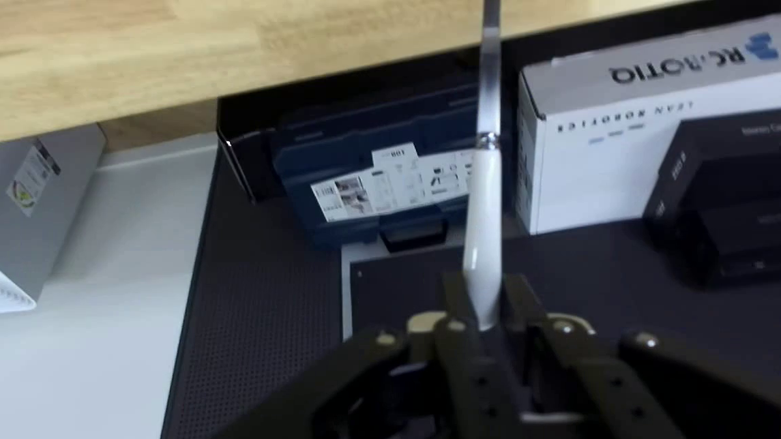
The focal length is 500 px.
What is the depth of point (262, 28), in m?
0.385
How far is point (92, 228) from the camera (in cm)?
117.7
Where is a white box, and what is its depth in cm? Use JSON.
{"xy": [608, 99], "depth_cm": 65.4}
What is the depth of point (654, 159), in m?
0.738
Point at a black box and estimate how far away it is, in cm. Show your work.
Position in the image: (735, 212)
Endpoints: (730, 116), (749, 275)
Apparent size = sqrt((749 - 730)^2 + (275 - 116)^2) = 160 px
Physical size: about 22.6 cm
Distance = focal length * physical size / apparent size = 500 * 22.6 / 160 = 70.6 cm
